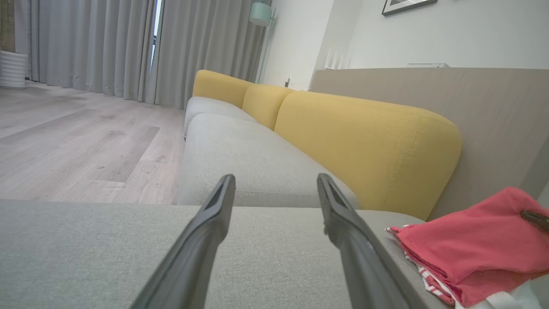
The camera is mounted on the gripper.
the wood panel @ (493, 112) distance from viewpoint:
69 cm
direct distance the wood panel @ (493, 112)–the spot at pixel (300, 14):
215 cm
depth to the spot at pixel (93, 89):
279 cm
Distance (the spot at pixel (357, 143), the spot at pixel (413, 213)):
33 cm
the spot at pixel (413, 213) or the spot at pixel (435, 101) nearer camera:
the spot at pixel (413, 213)
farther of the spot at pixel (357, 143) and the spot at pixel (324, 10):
the spot at pixel (324, 10)
